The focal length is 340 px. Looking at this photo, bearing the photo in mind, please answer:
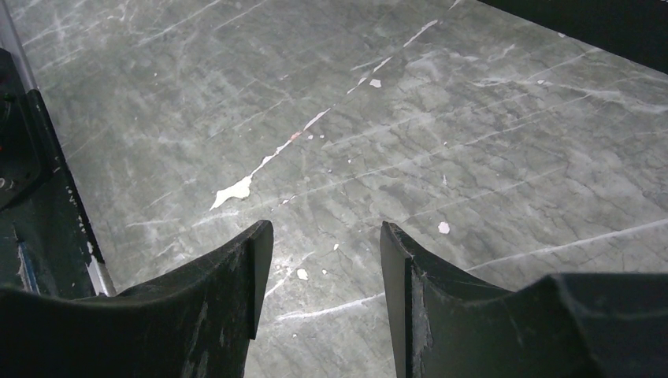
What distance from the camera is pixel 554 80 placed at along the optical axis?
21.0 cm

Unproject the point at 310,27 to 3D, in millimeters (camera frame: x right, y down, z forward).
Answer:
(-24, -129, 275)

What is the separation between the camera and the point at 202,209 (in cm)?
26.0

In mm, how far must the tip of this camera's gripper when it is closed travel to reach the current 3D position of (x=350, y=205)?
79

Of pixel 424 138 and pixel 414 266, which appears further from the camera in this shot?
pixel 424 138

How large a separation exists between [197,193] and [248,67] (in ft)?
0.365

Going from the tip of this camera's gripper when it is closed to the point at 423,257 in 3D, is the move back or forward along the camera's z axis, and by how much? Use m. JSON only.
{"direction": "back", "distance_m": 0.049}

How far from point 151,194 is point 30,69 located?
0.250 metres

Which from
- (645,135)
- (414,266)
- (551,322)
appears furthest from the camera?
(645,135)

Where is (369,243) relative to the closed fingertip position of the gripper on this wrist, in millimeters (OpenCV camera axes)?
(24, 17, 68)

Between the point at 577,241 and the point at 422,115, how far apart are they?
0.116 meters

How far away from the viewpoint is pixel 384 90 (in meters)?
0.241

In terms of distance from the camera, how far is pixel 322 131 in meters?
0.247

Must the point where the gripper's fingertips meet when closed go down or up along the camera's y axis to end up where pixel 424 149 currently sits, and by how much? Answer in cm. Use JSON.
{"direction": "up", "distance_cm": 4.4}

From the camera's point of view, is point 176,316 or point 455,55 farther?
point 455,55

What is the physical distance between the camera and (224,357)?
0.088 metres

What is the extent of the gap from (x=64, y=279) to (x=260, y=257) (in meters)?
0.255

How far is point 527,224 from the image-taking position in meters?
0.194

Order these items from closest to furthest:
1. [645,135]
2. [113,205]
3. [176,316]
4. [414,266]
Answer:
[176,316] → [414,266] → [645,135] → [113,205]

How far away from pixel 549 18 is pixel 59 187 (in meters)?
0.415

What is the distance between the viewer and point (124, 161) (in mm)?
296

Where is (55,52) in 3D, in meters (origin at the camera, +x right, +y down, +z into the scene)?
(-0.309, -0.147, 0.367)

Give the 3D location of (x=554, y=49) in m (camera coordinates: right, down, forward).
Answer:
(0.136, -0.088, 0.214)

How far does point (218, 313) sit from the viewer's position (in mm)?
84

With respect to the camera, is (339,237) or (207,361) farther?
(339,237)

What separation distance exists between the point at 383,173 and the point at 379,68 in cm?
7.9

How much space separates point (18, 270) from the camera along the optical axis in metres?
0.291
